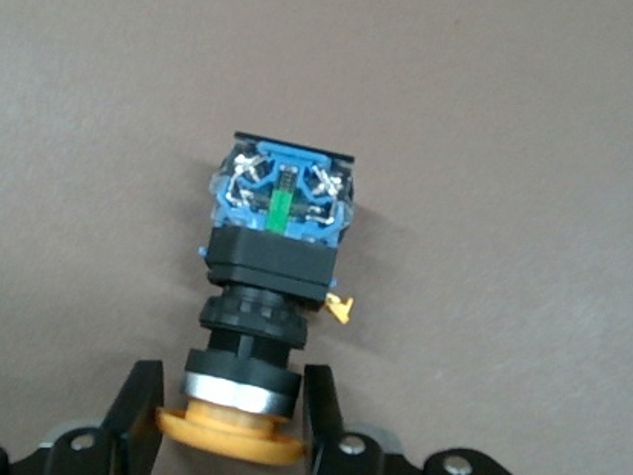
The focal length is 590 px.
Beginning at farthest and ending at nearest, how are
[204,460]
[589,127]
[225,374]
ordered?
[589,127]
[204,460]
[225,374]

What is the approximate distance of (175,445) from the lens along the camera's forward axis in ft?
0.537

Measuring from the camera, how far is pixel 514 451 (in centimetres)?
17.0

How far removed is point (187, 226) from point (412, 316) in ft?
0.229

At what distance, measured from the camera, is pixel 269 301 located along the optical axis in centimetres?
14.2

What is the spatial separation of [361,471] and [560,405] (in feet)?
0.272

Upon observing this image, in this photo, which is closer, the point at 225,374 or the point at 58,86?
the point at 225,374

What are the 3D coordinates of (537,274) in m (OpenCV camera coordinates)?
(0.063, 0.010, 0.178)

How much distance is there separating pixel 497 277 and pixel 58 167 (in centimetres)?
13.4

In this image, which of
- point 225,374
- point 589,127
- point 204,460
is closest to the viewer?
point 225,374

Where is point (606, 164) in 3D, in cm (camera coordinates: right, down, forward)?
(8.7, -2.2, 18.4)

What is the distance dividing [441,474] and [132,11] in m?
0.158

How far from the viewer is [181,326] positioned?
16.8 centimetres

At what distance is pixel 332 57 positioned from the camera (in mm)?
184

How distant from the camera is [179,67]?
0.591ft

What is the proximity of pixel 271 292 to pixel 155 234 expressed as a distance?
49mm

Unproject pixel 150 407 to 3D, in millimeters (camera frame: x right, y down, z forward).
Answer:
(-41, 42, 147)

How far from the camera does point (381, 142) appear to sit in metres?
0.180

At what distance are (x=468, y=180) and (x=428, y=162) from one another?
13 millimetres

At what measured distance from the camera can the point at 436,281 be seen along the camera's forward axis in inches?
6.90

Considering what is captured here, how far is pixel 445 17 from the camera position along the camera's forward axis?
188mm

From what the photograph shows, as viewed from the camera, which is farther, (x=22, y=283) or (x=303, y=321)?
(x=22, y=283)
